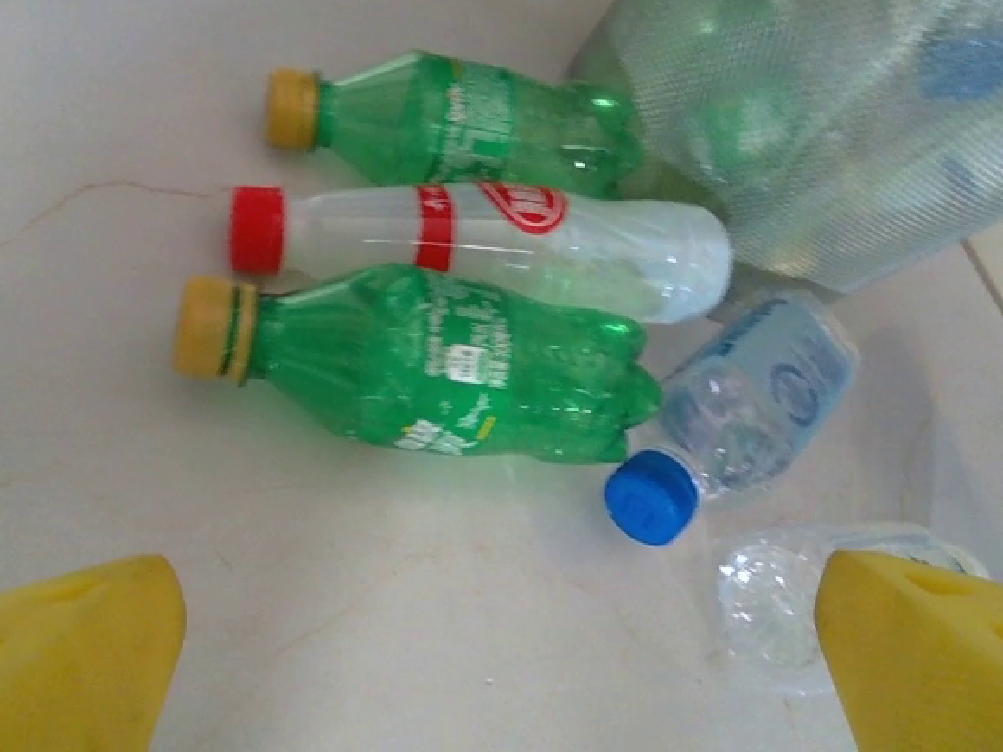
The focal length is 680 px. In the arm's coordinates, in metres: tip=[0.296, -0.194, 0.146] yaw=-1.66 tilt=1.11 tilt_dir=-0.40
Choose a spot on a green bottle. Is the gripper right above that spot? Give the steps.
Green bottle: at (403, 355)
Going straight down, the gripper lands at: (257, 685)
Offset right in the picture ≈ 0.013 m
Offset up in the picture ≈ 0.080 m
Picture right, in the arm's axes = (cos(yaw), sin(yaw)) = (cos(-1.66), sin(-1.66)) = (-0.089, -0.996)
Picture up, in the arm's axes = (-sin(yaw), cos(yaw)) = (0.996, -0.089)
Move = offset right × picture right + offset up × picture up = 0.013 × (-0.089, -0.996) + 0.080 × (0.996, -0.089) = (0.079, -0.020) m
Target = tip + move = (0.296, -0.194) + (0.079, -0.020) = (0.375, -0.214) m
Distance to move = √(0.079² + (-0.020)²) = 0.081 m
Lined up (within 0.02 m)? 0.081 ≥ 0.02, so no
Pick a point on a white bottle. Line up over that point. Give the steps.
White bottle: at (645, 260)
Going straight down, the gripper lands at: (257, 685)
Offset right in the picture ≈ 0.114 m
Offset up in the picture ≈ 0.155 m
Picture right, in the arm's axes = (cos(yaw), sin(yaw)) = (cos(-1.66), sin(-1.66)) = (-0.089, -0.996)
Picture up, in the arm's axes = (-sin(yaw), cos(yaw)) = (0.996, -0.089)
Move = offset right × picture right + offset up × picture up = 0.114 × (-0.089, -0.996) + 0.155 × (0.996, -0.089) = (0.144, -0.127) m
Target = tip + move = (0.296, -0.194) + (0.144, -0.127) = (0.440, -0.321) m
Distance to move = √(0.144² + (-0.127)²) = 0.192 m
Lined up before the move (within 0.02 m)? 0.192 ≥ 0.02, so no
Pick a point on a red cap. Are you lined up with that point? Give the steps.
Red cap: at (256, 237)
Going straight down, the gripper lands at: (257, 685)
Offset right in the picture ≈ -0.030 m
Offset up in the picture ≈ 0.132 m
Picture right, in the arm's axes = (cos(yaw), sin(yaw)) = (cos(-1.66), sin(-1.66)) = (-0.089, -0.996)
Picture up, in the arm's axes = (-sin(yaw), cos(yaw)) = (0.996, -0.089)
Move = offset right × picture right + offset up × picture up = -0.030 × (-0.089, -0.996) + 0.132 × (0.996, -0.089) = (0.134, 0.018) m
Target = tip + move = (0.296, -0.194) + (0.134, 0.018) = (0.430, -0.176) m
Distance to move = √(0.134² + 0.018²) = 0.135 m
Lined up (within 0.02 m)? 0.135 ≥ 0.02, so no
